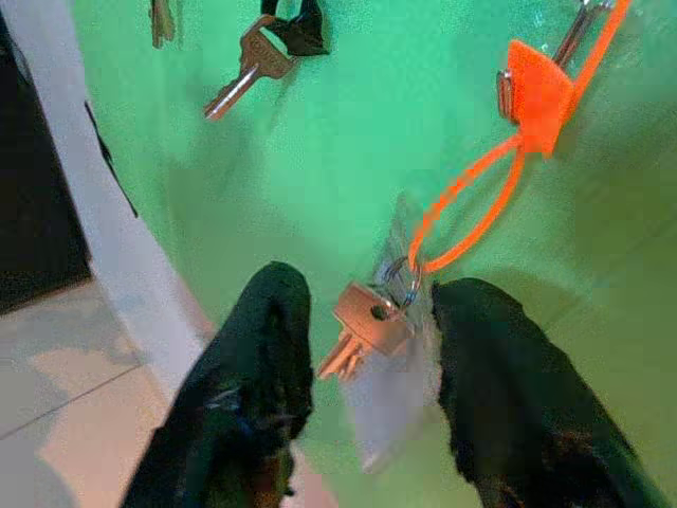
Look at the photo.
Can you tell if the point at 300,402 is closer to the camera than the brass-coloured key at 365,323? Yep
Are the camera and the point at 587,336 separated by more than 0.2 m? Nope
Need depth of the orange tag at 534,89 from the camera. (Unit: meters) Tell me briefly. The camera is 0.088 m from the orange tag at 534,89.
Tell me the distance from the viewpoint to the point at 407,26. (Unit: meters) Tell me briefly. Roughly 0.114 m from the viewpoint.
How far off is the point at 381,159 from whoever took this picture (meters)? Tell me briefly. 0.139 m, roughly.
